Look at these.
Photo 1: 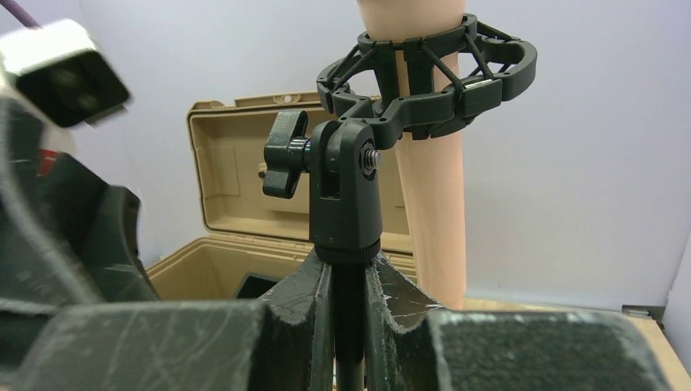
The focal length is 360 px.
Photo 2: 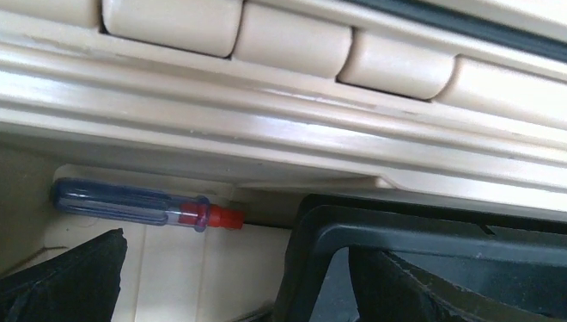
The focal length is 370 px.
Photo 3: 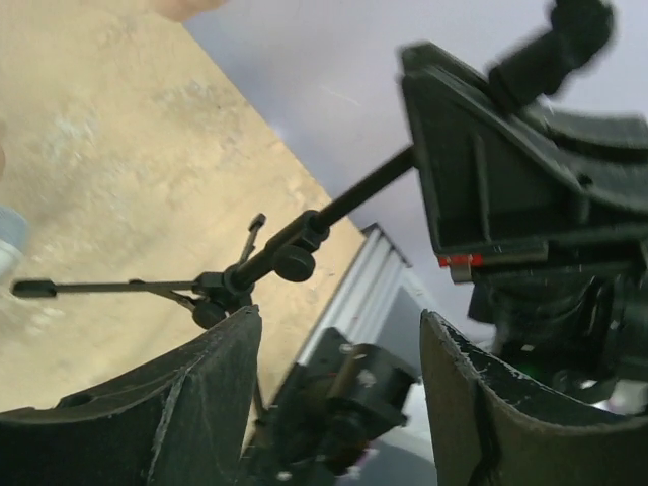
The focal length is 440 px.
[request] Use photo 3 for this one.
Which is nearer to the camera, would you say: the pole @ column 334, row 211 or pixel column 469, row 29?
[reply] pole @ column 334, row 211
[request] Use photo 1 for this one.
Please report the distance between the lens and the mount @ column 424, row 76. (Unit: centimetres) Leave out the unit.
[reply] 14.7
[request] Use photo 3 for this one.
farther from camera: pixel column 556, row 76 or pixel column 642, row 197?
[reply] pixel column 642, row 197
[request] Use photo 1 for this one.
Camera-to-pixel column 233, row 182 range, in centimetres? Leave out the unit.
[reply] 66.9
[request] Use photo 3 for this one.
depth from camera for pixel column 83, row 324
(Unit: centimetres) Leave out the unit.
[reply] 40.7
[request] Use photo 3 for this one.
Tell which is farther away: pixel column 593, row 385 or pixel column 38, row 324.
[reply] pixel column 38, row 324
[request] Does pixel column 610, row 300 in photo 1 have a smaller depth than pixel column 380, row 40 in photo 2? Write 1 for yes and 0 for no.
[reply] 0
